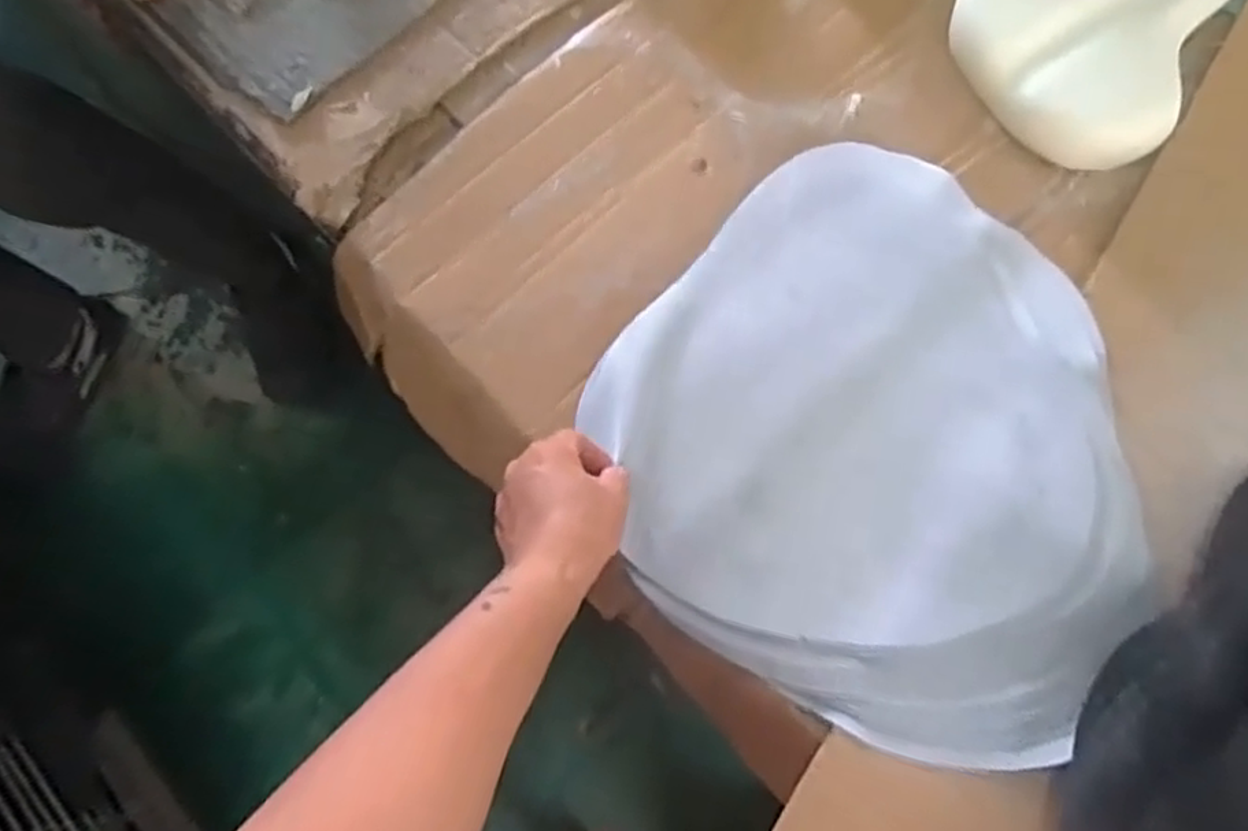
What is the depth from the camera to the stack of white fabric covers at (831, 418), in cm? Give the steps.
Edge pixels: (598, 358), (1068, 756)
Physical size parallel to the image plane ≈ 41.2 cm
Apparent size = √((1068 - 598)² + (756 - 358)²) = 616 px
Focal length ≈ 890 px
Distance = focal length × physical size / apparent size = 890 × 41.2 / 616 = 59.5 cm
